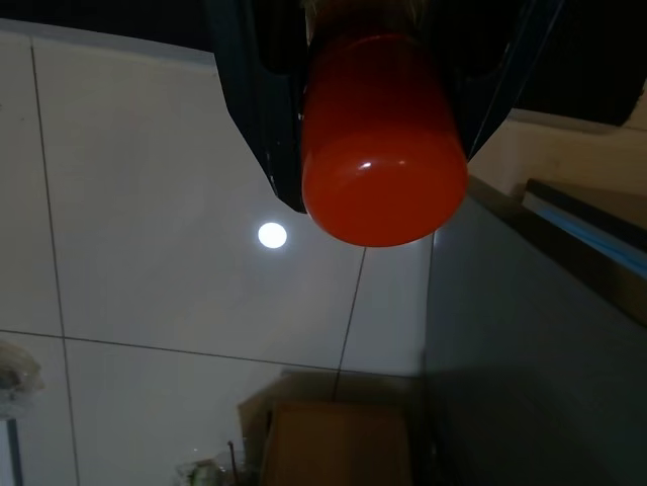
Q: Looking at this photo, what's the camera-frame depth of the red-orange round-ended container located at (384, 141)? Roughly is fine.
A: approximately 6 cm
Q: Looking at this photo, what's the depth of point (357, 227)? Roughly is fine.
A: approximately 7 cm
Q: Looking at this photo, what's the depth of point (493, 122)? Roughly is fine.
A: approximately 7 cm
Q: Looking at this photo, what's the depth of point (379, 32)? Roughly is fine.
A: approximately 7 cm
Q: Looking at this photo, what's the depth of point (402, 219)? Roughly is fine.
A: approximately 7 cm
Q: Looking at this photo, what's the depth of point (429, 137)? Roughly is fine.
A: approximately 6 cm
